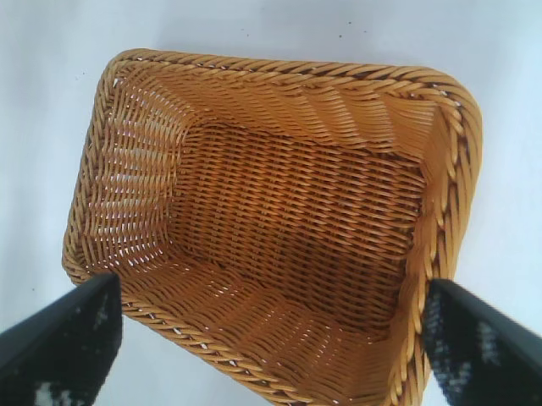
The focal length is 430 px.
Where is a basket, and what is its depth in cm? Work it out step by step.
Pixel: (288, 67)
Edges: (233, 378), (303, 61)
Apparent span = sqrt((303 - 233)^2 + (378 - 61)^2) = 325 px
Physical span: about 18.2 cm
Distance = focal length * physical span / apparent span = 430 * 18.2 / 325 = 24.1 cm
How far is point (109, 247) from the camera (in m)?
0.360
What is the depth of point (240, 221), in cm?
35.6
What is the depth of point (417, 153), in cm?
27.6
